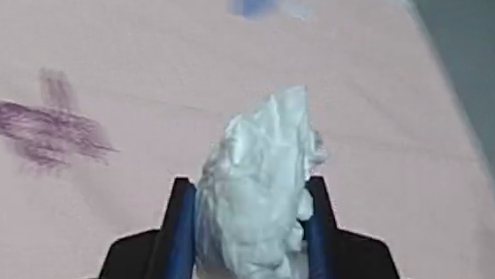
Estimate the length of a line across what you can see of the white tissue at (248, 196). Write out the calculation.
Real size: about 2.5 cm
Edges: (197, 190), (312, 204)
Size in the image = sqrt((312 - 197)^2 + (204 - 190)^2) = 116 px
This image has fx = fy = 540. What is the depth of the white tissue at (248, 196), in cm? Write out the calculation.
Depth = focal length * real size / size in the image = 540 * 2.5 / 116 = 11.6 cm
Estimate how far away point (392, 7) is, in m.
0.397
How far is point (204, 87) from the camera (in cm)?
27.4
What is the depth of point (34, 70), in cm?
24.1
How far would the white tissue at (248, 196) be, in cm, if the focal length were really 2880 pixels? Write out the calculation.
Depth = focal length * real size / size in the image = 2880 * 2.5 / 116 = 62.1 cm
